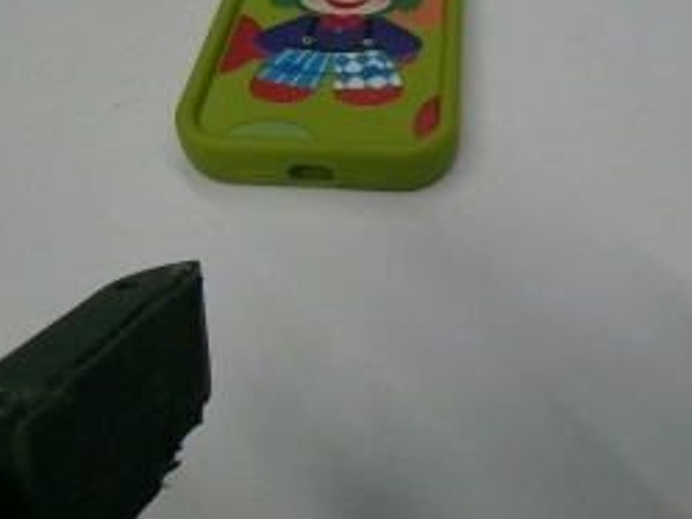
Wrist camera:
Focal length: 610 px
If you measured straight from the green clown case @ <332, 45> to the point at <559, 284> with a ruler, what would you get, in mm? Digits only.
97
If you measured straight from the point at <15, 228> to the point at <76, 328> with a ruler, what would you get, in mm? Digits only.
112
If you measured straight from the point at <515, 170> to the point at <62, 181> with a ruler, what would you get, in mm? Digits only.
123
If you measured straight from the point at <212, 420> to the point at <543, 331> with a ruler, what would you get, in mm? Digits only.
74
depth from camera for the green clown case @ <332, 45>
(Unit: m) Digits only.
0.179
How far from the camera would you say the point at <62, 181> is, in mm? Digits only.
177
